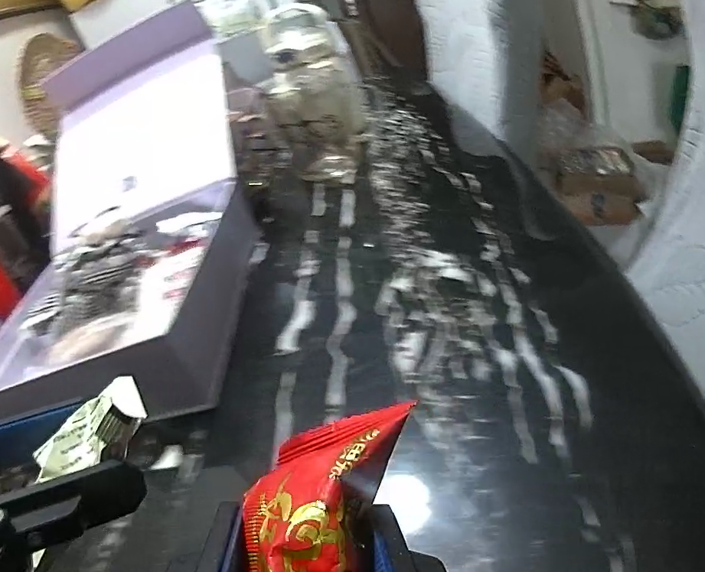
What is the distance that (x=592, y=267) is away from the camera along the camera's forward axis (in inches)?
10.87

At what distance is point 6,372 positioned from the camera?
0.328 meters

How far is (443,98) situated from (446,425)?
61.7 centimetres

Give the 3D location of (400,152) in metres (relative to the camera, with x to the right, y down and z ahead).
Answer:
(0.056, -0.154, 0.523)

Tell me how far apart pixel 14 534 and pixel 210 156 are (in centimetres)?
38.9

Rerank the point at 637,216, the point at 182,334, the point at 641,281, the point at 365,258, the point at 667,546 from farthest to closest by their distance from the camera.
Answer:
1. the point at 637,216
2. the point at 641,281
3. the point at 365,258
4. the point at 182,334
5. the point at 667,546

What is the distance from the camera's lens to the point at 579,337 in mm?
231

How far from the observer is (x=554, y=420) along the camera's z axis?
19.3 centimetres

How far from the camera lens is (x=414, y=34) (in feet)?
11.523

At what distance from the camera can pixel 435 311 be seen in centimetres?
27.8

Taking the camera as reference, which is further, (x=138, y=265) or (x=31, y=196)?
(x=31, y=196)

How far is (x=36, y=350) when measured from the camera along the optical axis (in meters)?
0.373

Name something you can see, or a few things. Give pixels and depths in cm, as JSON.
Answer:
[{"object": "sachet", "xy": [90, 440], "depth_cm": 13.5}, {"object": "red packet", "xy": [312, 544], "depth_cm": 8.7}]

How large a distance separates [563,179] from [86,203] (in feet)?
5.047

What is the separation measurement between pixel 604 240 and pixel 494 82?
1208 millimetres

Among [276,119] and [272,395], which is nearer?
[272,395]

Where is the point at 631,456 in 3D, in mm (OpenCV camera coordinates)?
(122, 65, 167)

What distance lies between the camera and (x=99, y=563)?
184 millimetres
